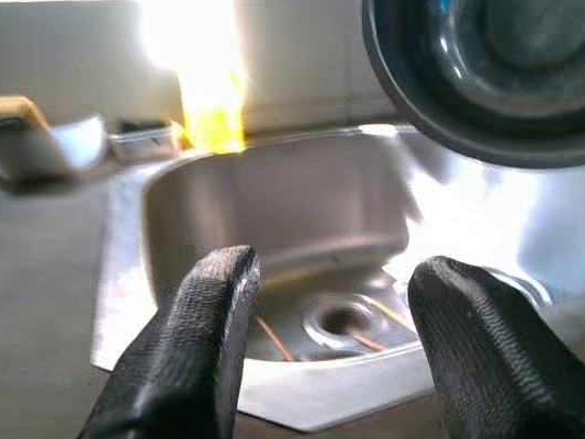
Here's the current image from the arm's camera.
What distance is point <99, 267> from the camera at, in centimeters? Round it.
30 centimeters
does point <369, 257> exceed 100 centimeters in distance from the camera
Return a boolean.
false
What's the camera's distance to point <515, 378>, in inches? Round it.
2 inches
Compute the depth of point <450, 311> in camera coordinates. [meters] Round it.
0.08 meters
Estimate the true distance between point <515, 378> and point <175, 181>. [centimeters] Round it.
50 centimeters
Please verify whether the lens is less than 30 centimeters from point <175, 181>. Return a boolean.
false
